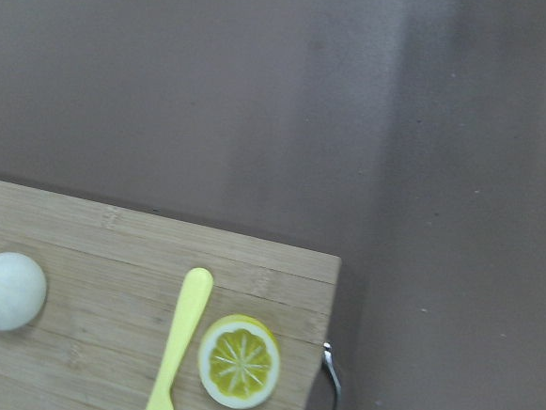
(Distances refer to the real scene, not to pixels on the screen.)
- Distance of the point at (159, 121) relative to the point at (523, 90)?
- Approx. 29.0cm.
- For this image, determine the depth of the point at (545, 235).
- Approx. 31.4cm.
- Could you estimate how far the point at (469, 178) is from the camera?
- Approx. 32.8cm.
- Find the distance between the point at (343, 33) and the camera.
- Approx. 35.7cm.
